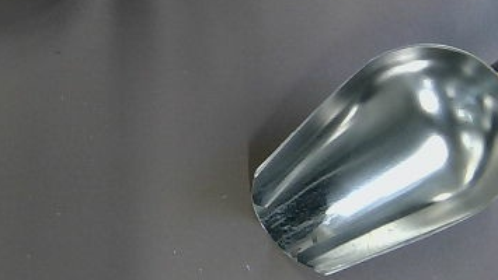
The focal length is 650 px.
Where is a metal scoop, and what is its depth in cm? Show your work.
Pixel: (411, 149)
Endpoints: (416, 46), (485, 206)
Size in pixels = sqrt((485 - 416)**2 + (206 - 46)**2) = 174 px
Real size ~ 9.3 cm
Distance = focal length * real size / size in pixels = 650 * 9.3 / 174 = 34.7 cm
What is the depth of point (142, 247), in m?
0.38
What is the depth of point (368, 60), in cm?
38.3
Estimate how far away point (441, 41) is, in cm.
38.4
